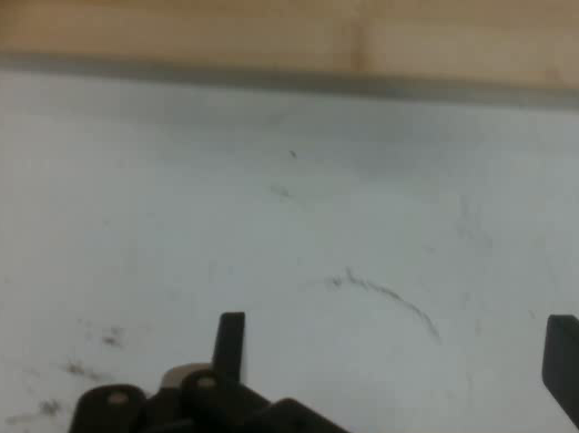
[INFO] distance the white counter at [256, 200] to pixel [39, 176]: 4.0 inches
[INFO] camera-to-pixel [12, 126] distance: 12.4 inches
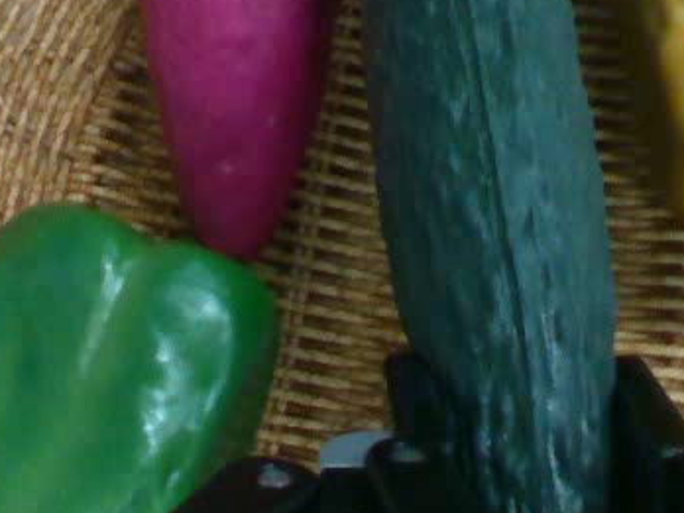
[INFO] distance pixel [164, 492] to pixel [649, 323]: 4.5 inches
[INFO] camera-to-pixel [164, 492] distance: 9.4 inches
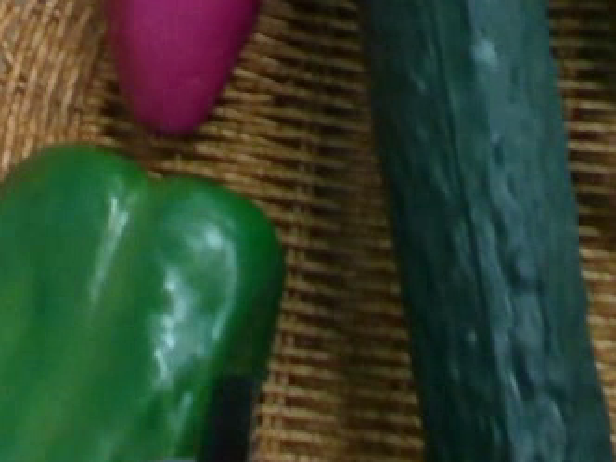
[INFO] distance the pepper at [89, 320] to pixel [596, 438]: 4.1 inches
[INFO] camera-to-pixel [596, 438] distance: 8.2 inches
